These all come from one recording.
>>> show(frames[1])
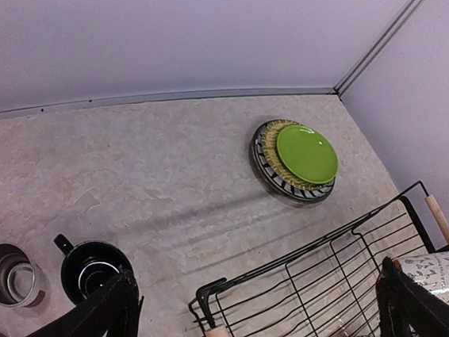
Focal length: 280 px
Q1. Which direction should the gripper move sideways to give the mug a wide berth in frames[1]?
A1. right

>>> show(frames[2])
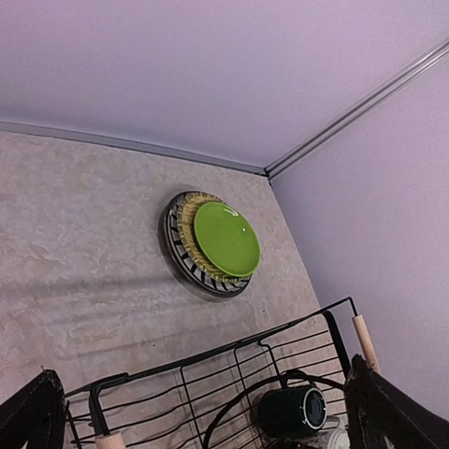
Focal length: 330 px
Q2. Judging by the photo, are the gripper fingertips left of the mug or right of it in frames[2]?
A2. left

